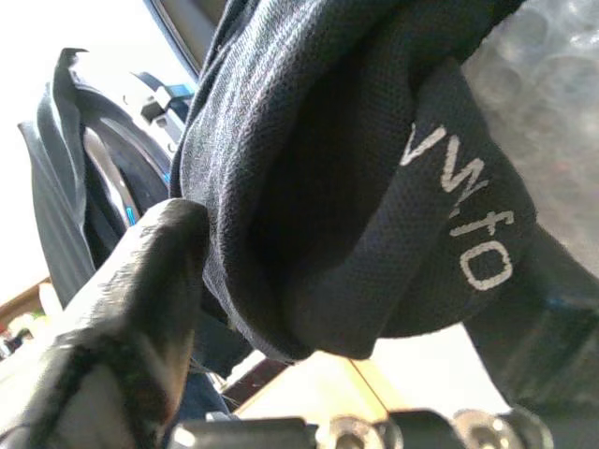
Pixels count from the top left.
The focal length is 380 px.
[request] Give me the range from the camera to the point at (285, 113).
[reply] It's 6.2cm away.
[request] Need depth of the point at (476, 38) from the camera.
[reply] About 6.0cm.
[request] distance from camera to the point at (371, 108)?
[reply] That's 6.1cm.
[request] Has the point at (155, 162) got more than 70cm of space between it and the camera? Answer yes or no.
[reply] no
